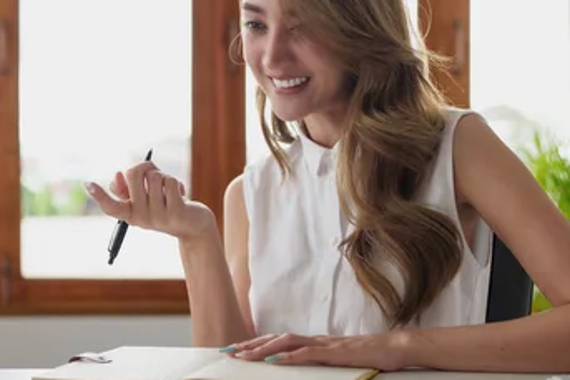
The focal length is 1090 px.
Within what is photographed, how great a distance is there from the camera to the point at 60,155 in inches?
155

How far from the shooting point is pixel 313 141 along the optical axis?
6.13ft

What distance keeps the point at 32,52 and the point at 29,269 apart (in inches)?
31.3

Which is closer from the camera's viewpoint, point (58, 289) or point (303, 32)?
point (303, 32)

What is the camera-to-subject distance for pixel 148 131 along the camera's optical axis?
13.0 feet

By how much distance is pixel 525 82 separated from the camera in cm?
403

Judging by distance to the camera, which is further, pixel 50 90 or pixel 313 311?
pixel 50 90

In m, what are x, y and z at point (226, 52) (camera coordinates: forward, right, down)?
(3.92, -0.21, -0.50)

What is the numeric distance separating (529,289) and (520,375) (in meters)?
0.47

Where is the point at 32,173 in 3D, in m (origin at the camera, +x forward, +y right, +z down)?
(3.93, -0.92, -0.06)

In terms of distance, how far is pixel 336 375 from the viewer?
1.14 metres

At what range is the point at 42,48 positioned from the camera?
3.92 metres

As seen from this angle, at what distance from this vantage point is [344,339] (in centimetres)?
126

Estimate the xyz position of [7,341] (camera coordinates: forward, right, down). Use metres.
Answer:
(3.85, -0.99, 0.54)

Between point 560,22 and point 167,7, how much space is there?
1443mm

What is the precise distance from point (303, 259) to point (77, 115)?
2301 millimetres

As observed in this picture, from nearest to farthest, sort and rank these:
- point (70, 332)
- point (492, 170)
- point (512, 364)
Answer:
point (512, 364), point (492, 170), point (70, 332)

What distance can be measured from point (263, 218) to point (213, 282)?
0.19m

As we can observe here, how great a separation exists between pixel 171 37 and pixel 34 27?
0.50 metres

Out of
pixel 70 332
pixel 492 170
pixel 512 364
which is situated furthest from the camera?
pixel 70 332

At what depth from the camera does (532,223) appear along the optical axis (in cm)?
150

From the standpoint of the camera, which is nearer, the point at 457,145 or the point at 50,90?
the point at 457,145

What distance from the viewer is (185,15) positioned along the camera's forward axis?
3964 mm
